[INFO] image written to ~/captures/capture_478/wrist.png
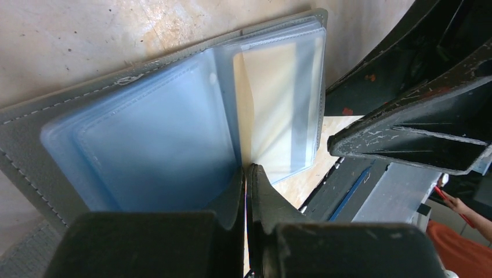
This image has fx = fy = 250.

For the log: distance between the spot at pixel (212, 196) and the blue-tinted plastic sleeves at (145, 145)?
The distance is about 4.7 cm.
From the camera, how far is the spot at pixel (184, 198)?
I'd say 11.7 cm.
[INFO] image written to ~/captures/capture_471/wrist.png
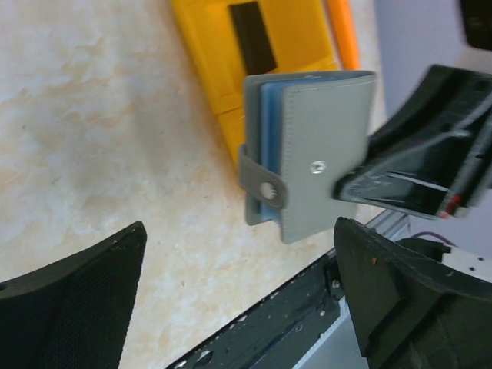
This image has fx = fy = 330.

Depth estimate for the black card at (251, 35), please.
Close to 41.3 cm.
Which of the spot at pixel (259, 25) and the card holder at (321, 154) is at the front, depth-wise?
The card holder at (321, 154), by the look of it.
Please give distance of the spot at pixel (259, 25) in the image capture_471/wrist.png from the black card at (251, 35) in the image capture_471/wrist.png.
It comes to 2.4 cm.
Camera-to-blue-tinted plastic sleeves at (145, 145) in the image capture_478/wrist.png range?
It's about 9.8 cm away.
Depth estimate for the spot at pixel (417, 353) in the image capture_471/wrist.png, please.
The depth is 8.0 cm.
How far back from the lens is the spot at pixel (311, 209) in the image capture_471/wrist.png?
The depth is 21.8 cm.
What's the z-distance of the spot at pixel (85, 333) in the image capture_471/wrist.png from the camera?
Roughly 8.9 cm from the viewpoint.
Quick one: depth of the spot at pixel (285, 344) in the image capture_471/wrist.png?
45.4 cm from the camera.
